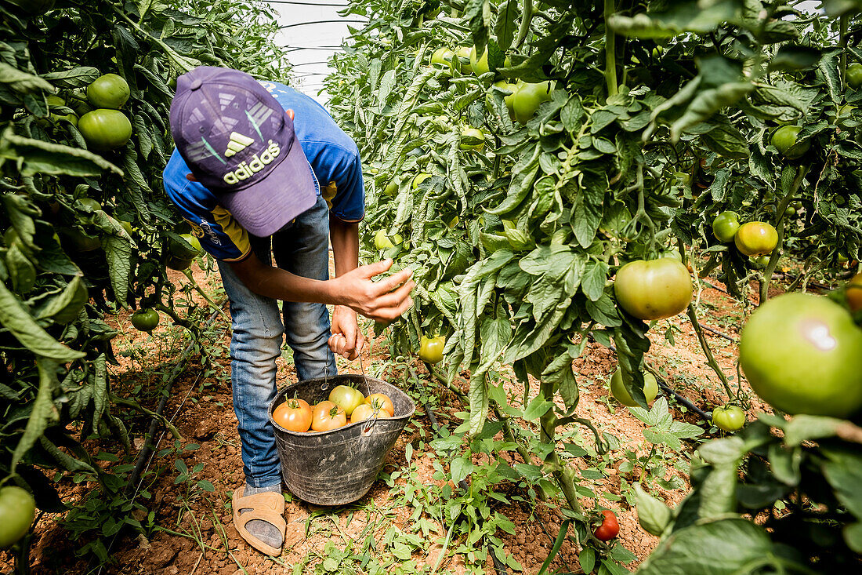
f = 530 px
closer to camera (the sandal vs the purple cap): purple cap
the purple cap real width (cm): 17.8
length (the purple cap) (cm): 28.9
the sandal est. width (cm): 10.9
